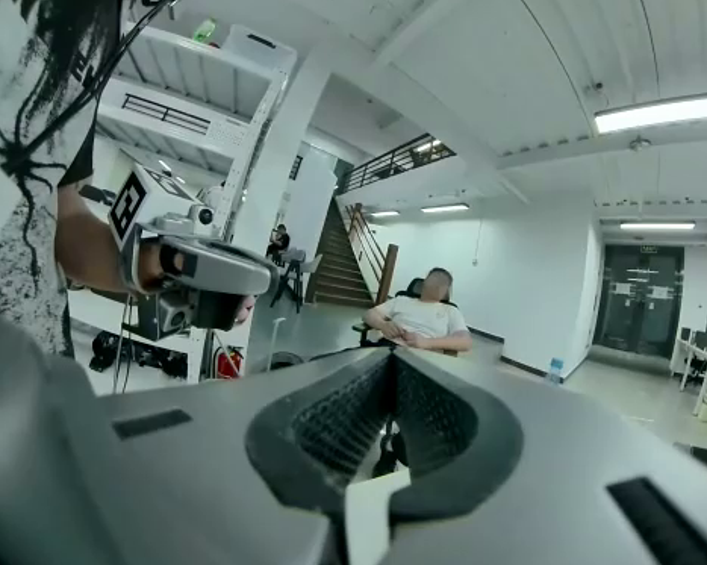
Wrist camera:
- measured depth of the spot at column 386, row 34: 1.1 meters.
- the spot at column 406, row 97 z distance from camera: 1.7 meters.
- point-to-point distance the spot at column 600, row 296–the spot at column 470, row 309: 3.1 meters.
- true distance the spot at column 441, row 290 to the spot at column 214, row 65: 2.0 meters.
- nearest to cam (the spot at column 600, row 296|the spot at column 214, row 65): The spot at column 214, row 65.
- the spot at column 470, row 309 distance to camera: 4.0 meters.
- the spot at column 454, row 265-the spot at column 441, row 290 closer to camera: The spot at column 441, row 290.
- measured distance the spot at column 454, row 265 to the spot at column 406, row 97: 3.5 meters.
